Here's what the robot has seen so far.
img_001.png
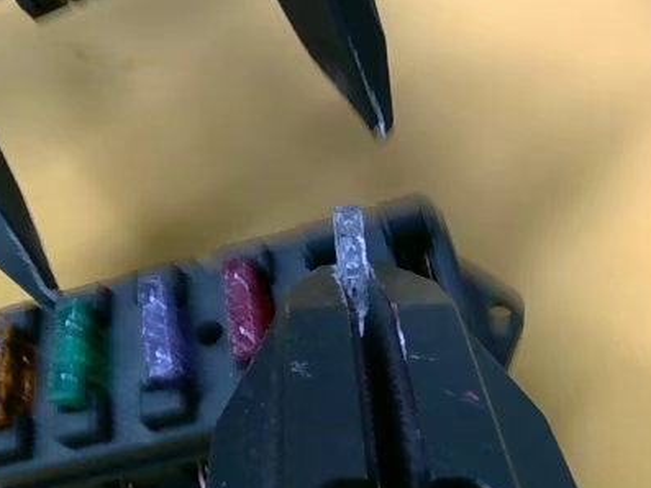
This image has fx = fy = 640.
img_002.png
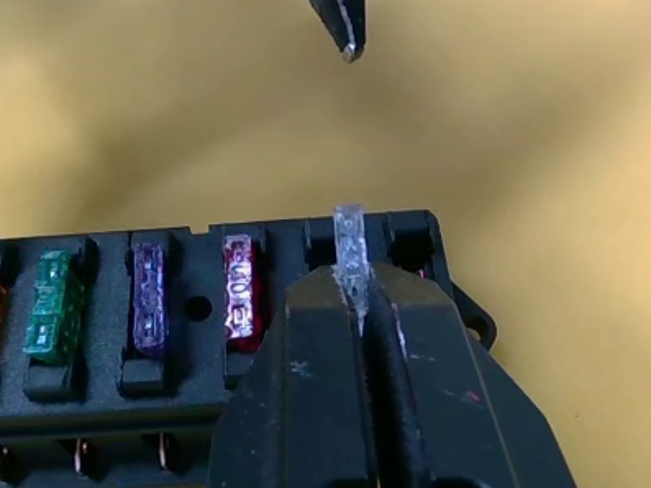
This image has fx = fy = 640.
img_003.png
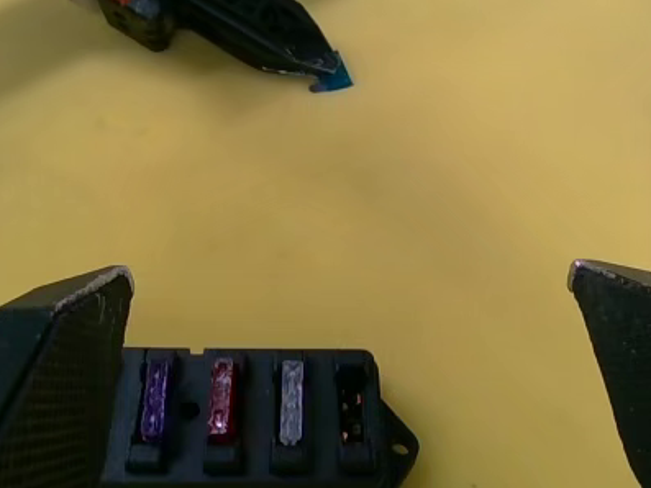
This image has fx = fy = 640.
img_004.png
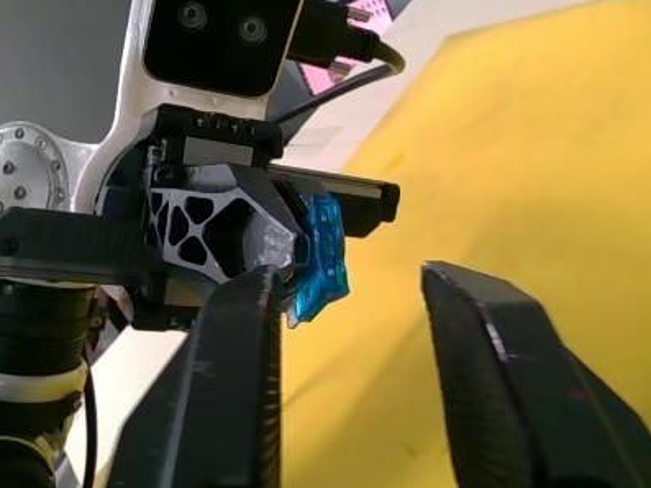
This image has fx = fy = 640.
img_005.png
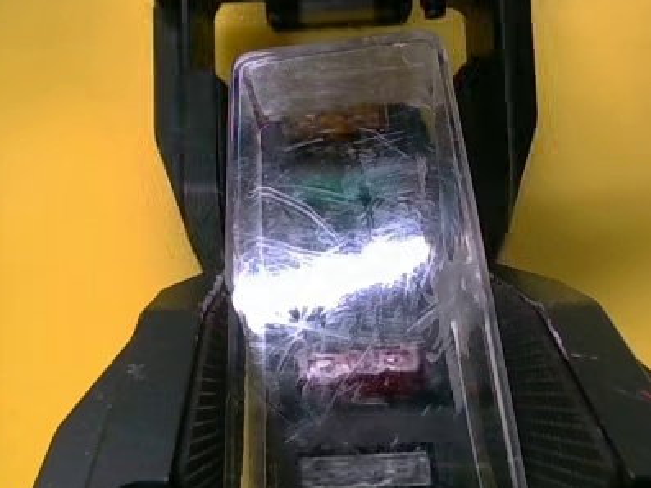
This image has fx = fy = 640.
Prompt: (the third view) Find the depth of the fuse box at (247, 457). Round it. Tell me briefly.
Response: Close to 15 cm.

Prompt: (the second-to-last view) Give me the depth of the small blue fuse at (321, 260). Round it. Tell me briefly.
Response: Somewhere near 11 cm.

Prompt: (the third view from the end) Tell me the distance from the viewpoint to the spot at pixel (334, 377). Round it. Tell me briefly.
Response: Approximately 16 cm.

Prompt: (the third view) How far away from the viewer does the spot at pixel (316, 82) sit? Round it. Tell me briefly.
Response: 27 cm from the camera.

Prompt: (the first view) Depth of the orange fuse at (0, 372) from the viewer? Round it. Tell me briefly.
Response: Maybe 12 cm.

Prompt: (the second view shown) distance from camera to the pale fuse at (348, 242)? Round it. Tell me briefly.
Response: About 10 cm.

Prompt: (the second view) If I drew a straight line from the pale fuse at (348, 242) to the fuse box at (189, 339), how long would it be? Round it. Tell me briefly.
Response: Straight line: 3 cm.

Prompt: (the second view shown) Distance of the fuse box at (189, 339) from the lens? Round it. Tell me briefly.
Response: Close to 11 cm.

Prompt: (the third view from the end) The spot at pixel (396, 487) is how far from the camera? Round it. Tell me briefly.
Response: Estimated at 17 cm.

